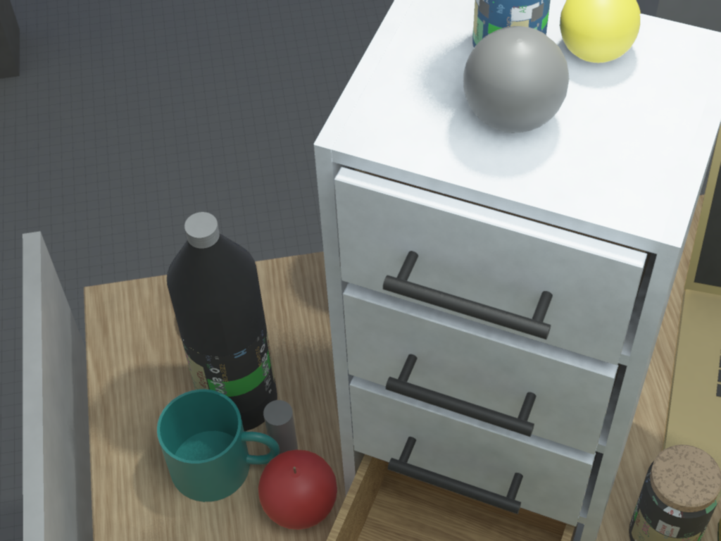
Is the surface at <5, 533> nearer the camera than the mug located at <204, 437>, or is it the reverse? mug located at <204, 437>
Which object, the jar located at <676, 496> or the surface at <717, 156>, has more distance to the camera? surface at <717, 156>
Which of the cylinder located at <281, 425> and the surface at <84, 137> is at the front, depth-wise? cylinder located at <281, 425>
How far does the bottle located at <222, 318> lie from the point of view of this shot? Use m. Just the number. 1.18
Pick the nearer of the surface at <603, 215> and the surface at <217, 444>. surface at <603, 215>
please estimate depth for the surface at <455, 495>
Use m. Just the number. 1.28
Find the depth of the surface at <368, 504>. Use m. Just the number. 1.26
